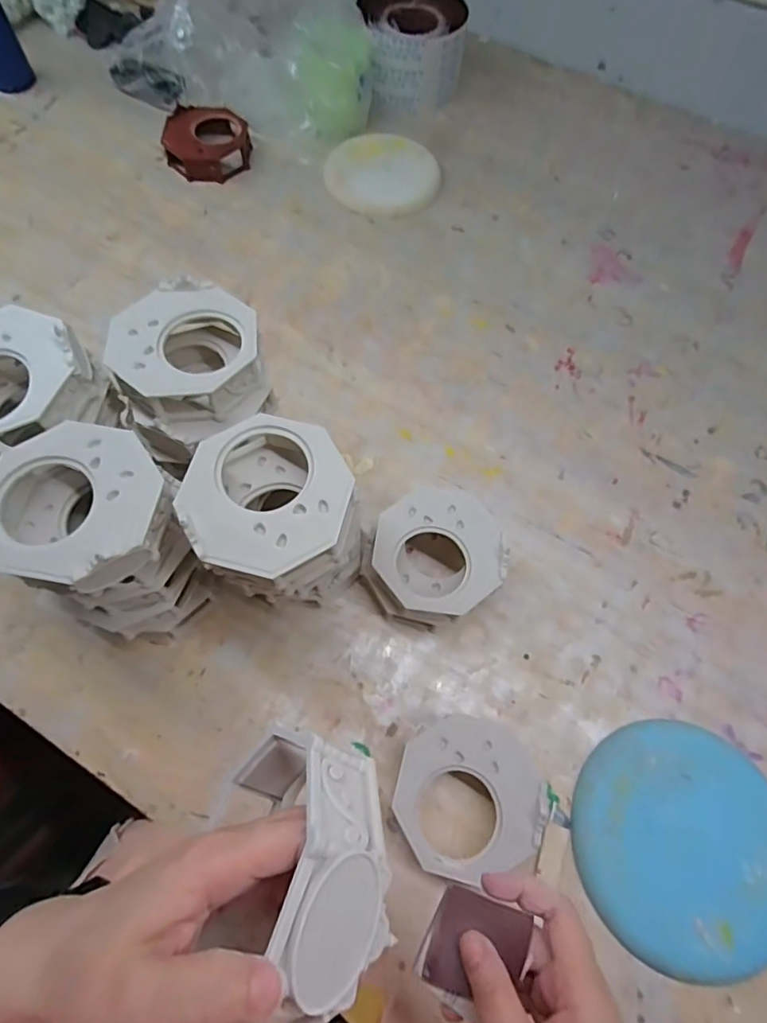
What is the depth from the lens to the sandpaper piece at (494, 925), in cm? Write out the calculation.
Edges: (490, 897), (450, 995)
Actual size parallel to the image plane: about 5.4 cm
Apparent size = sqrt((490 - 450)^2 + (995 - 897)^2) = 106 px
Focal length: about 540 px
Depth = focal length * actual size / apparent size = 540 * 5.4 / 106 = 27.5 cm
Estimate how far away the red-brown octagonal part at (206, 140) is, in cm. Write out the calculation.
Edges: (161, 144), (252, 144)
Actual size parallel to the image plane: about 12.9 cm
Apparent size = 252 - 161 = 91 px
Depth = focal length * actual size / apparent size = 540 * 12.9 / 91 = 76.5 cm
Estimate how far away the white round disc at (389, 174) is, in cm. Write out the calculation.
Edges: (323, 174), (441, 174)
Actual size parallel to the image plane: about 16.9 cm
Apparent size = 441 - 323 = 118 px
Depth = focal length * actual size / apparent size = 540 * 16.9 / 118 = 77.3 cm
